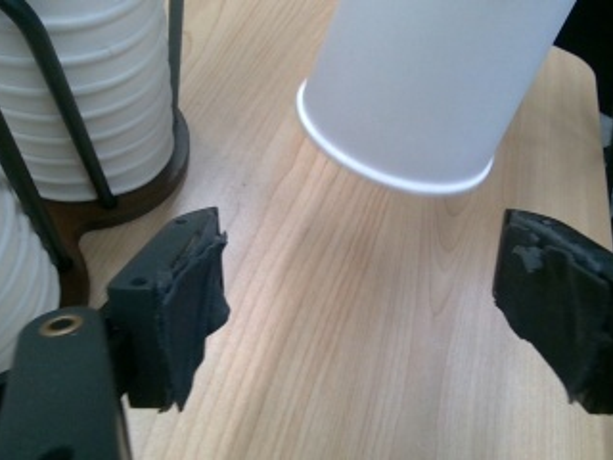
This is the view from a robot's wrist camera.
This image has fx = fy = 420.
- The cup at (430,87) is how far from the camera? Use mm. Number only.
= 124
- How far back from the lens is pixel (476,255)? Use mm. Number only.
= 264
- What's the z-distance of pixel (292,380) from the camera? Use mm. Number only.
= 200
- How do pixel (612,439) and pixel (244,403) compare, which is closer to the camera?
= pixel (244,403)
- Which is farther away in this picture, pixel (453,123) or pixel (165,150)?
= pixel (165,150)
- What's the distance between the cup at (430,87) and pixel (244,403)? Use mm. Number only.
= 154
- Depth estimate for pixel (269,181), please. Use mm. Number only.
= 256
